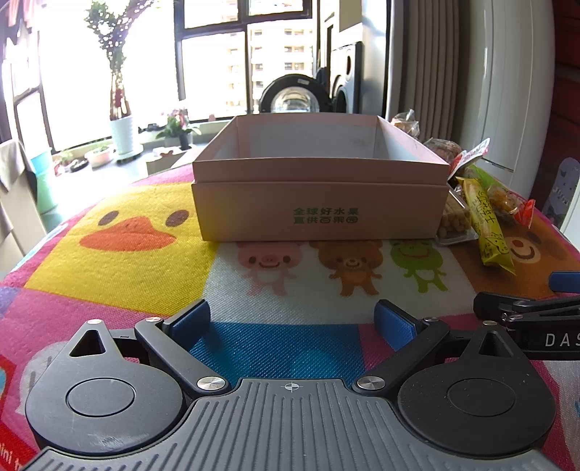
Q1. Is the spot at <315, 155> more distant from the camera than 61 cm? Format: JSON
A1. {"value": false}

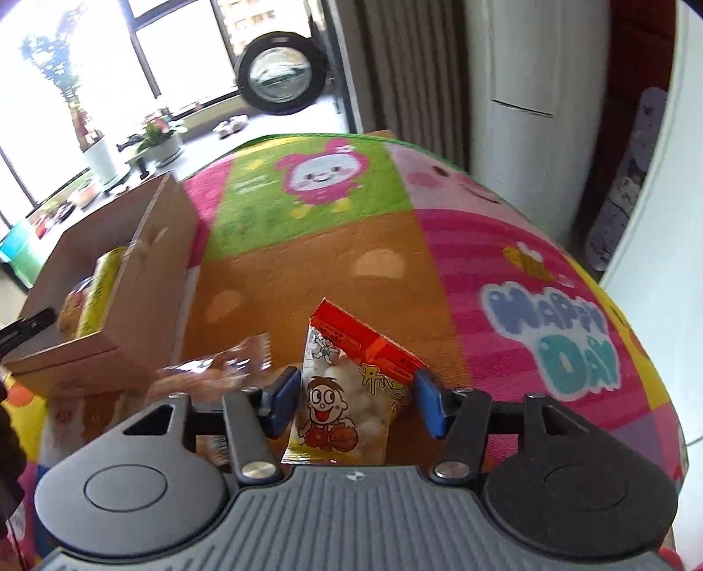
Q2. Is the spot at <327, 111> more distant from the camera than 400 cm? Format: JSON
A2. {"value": false}

